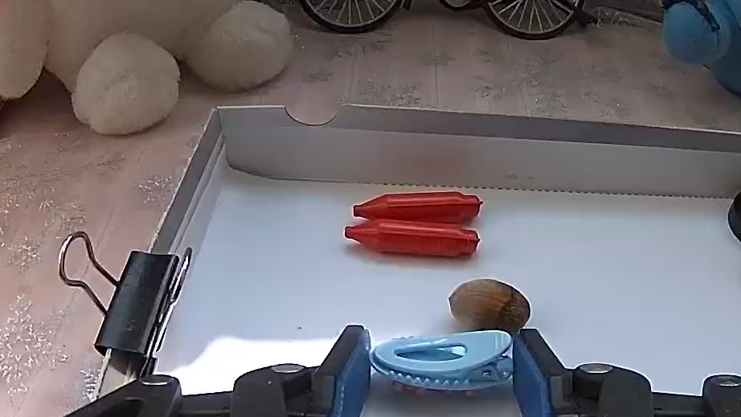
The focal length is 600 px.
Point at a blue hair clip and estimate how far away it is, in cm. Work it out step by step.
Position in the image: (443, 360)
Edges: (440, 336), (444, 391)
Apparent size = √((444 − 440)² + (391 − 336)²) = 55 px
Actual size ≈ 1.5 cm
Distance from the camera = focal length × actual size / apparent size = 600 × 1.5 / 55 = 16.4 cm
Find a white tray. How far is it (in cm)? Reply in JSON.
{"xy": [530, 153], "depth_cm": 22.6}
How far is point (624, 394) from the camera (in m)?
0.091
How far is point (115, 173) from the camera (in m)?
0.230
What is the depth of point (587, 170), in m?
0.231
